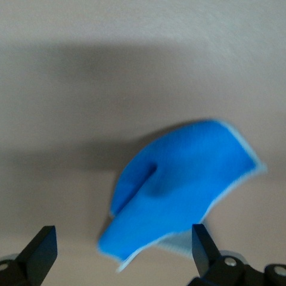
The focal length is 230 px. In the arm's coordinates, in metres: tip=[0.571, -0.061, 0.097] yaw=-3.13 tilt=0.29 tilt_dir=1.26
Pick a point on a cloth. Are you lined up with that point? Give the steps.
Cloth: at (180, 185)
Spot straight below the gripper: (135, 177)
Error right in the picture ≈ 0.045 m
Error up in the picture ≈ -0.009 m
Picture right, in the arm's axes = (cos(yaw), sin(yaw)) = (cos(-3.13), sin(-3.13)) = (-1.000, -0.012)
Picture up, in the arm's axes = (-sin(yaw), cos(yaw)) = (0.012, -1.000)
Move = error right · picture right + error up · picture up = 0.045 · (-1.000, -0.012) + (-0.009) · (0.012, -1.000) = (-0.045, 0.008) m
New position = tip + move = (0.571, -0.061) + (-0.045, 0.008) = (0.526, -0.053) m
Distance to move = √((-0.045)² + 0.008²) = 0.046 m
Lined up (within 0.02 m)? 0.046 ≥ 0.02, so no
